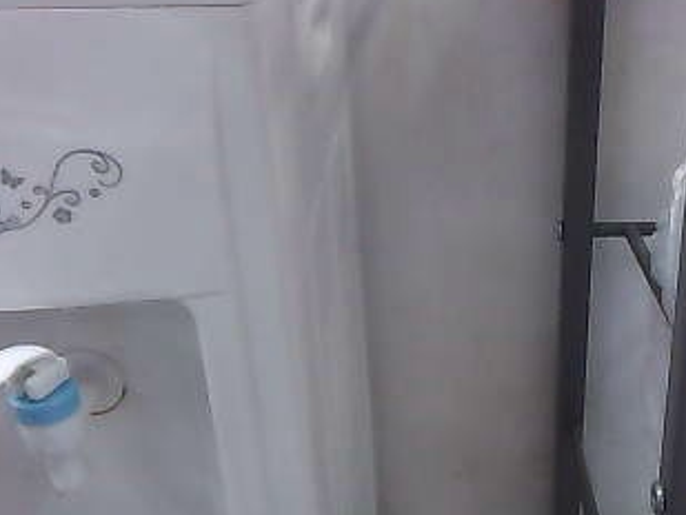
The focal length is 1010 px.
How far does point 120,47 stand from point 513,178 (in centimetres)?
37.3

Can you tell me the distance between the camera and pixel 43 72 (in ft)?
1.154

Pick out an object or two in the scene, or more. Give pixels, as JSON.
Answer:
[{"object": "white water dispenser", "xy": [3, 94]}]

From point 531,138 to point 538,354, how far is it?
6.46 inches

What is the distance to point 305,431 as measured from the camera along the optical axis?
1.367 feet

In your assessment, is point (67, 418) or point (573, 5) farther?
point (573, 5)

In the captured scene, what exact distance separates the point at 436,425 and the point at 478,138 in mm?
230

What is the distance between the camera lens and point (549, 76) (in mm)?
639

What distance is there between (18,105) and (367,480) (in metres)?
0.424

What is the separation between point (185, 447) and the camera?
1.512ft

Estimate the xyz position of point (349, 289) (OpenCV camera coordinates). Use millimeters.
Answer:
(4, 19, 611)

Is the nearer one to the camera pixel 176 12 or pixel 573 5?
pixel 176 12

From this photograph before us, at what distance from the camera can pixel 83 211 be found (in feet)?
1.219

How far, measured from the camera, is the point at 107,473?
18.64 inches

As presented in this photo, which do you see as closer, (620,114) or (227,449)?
(227,449)

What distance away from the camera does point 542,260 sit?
69.4 centimetres

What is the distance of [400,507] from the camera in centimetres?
80.5

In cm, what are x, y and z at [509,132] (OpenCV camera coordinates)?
(10.8, -8.1, 65.8)
